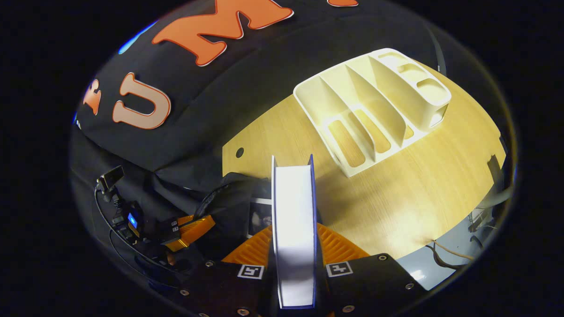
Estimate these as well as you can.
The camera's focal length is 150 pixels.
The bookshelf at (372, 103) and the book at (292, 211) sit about 38.9cm from each other.
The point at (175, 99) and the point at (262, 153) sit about 44.0cm from each other.
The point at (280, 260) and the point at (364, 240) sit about 31.8cm from each other.
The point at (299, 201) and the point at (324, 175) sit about 33.0cm from each other.
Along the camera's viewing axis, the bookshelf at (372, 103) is 32.8cm out.
